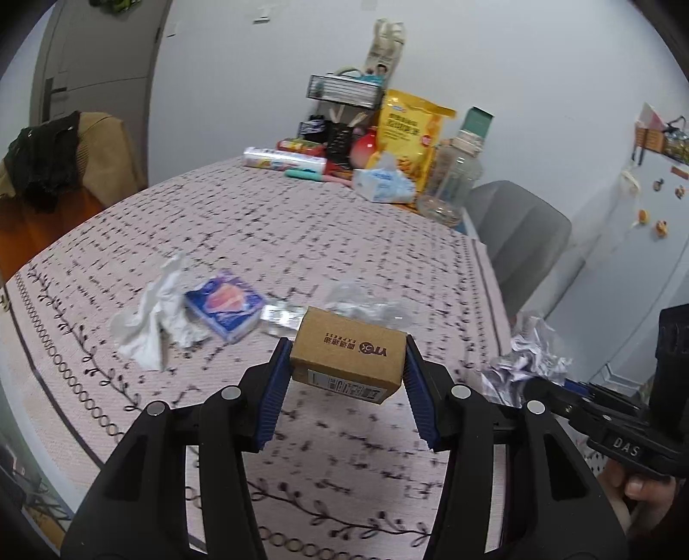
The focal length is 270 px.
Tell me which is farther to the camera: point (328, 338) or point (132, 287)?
point (132, 287)

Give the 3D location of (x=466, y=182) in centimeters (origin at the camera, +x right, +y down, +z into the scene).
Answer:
(28.1, -21.7, 53.8)

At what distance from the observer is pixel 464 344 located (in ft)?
0.95

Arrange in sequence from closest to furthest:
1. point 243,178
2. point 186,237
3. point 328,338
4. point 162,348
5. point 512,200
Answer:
point 328,338 < point 162,348 < point 186,237 < point 243,178 < point 512,200

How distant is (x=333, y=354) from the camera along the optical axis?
0.335ft

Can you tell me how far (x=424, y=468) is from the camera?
0.537 feet

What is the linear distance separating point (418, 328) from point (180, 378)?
251 mm

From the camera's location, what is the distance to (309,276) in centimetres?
31.7

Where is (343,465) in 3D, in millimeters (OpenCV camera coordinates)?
(0, 137, 157)

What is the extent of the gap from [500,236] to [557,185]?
406mm

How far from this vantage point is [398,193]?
59.2 cm

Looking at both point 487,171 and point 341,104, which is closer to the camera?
point 341,104

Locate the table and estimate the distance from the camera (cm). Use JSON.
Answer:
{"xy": [302, 241], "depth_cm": 37.4}

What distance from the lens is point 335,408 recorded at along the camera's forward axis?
194 mm

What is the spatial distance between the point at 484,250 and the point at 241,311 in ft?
1.78

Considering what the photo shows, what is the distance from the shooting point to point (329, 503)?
0.13 meters

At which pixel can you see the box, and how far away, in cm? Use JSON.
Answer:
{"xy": [349, 360], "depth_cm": 10.1}

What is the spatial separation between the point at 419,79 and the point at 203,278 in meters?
1.01

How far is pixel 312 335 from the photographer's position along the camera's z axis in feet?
0.35
